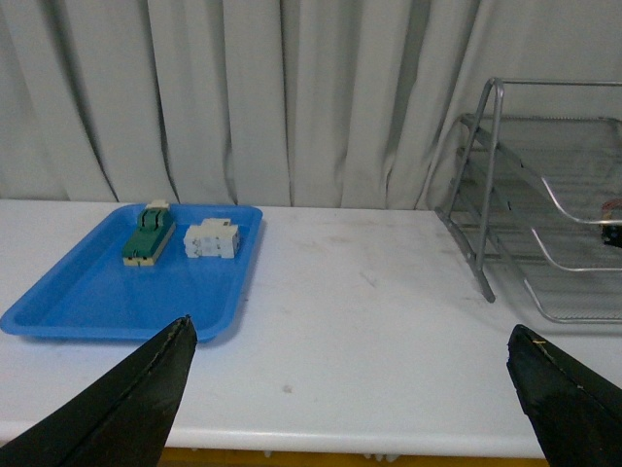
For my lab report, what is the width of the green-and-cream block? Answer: 2.1 in
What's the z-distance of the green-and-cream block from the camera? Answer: 23.9 in
